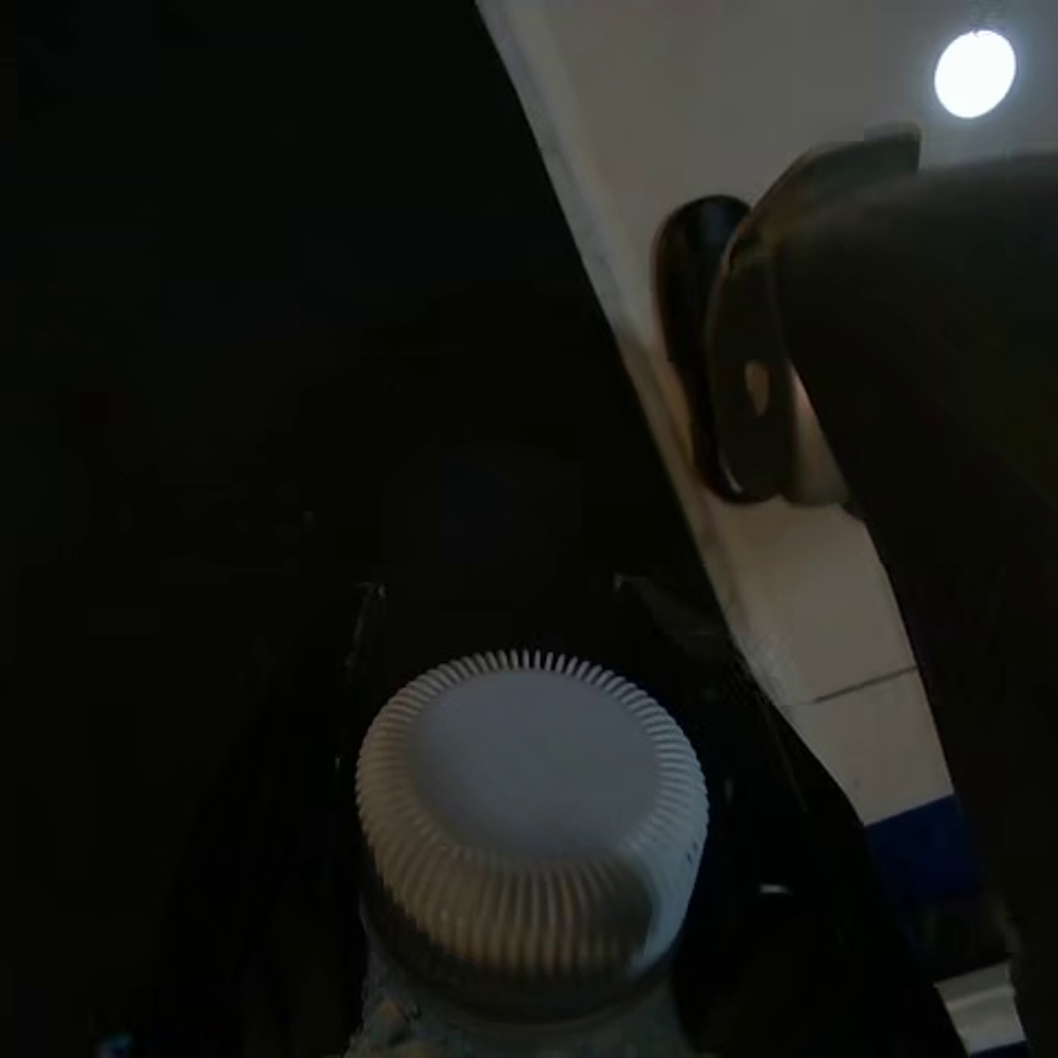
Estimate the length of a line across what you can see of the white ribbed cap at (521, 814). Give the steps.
Real size ≈ 2.7 cm
Edges: (360, 808), (706, 823)
Size in pixels = sqrt((706 - 360)^2 + (823 - 808)^2) = 346 px
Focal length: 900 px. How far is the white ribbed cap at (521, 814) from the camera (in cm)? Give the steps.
Distance = focal length * real size / size in pixels = 900 * 2.7 / 346 = 7.0 cm
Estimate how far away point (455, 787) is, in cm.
6.9
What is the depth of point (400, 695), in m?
0.07
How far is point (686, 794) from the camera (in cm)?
7.0
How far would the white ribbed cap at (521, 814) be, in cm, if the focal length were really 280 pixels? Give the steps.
Distance = focal length * real size / size in pixels = 280 * 2.7 / 346 = 2.2 cm
